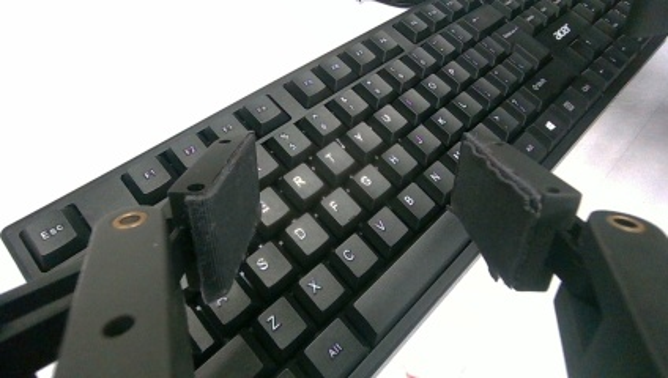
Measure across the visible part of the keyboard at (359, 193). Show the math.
Real span: about 13.0 cm
Edge pixels: (293, 73), (424, 312)
Span in pixels = sqrt((424 - 293)^2 + (312 - 73)^2) = 273 px
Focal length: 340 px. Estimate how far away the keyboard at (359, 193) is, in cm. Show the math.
Distance = focal length * real span / span in pixels = 340 * 13.0 / 273 = 16.2 cm
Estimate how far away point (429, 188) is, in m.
0.156
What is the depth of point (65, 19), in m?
0.196
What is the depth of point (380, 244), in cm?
14.1
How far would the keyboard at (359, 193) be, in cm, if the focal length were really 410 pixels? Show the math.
Distance = focal length * real span / span in pixels = 410 * 13.0 / 273 = 19.5 cm
